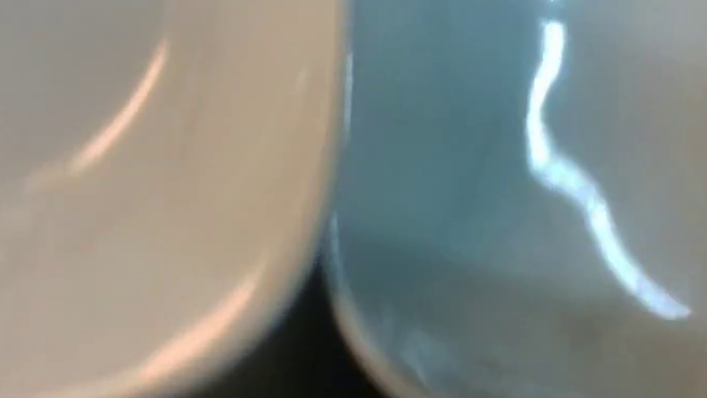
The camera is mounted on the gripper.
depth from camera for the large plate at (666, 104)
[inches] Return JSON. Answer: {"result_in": 6}
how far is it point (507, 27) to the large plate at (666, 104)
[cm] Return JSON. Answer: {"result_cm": 3}
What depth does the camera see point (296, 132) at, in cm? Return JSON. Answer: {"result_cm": 15}
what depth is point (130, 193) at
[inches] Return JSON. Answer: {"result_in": 6}
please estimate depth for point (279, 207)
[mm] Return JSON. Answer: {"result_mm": 154}
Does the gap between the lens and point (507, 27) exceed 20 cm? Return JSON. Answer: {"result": false}
